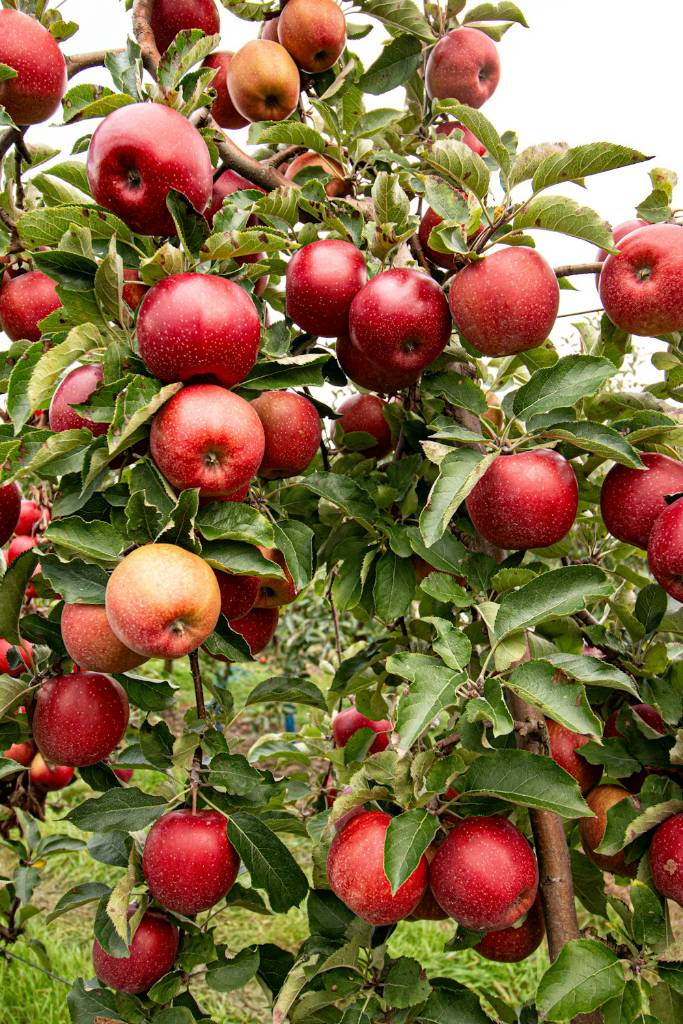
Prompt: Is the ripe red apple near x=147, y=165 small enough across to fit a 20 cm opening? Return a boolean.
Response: true

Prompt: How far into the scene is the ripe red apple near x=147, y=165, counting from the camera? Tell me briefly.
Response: Maybe 63.8 cm.

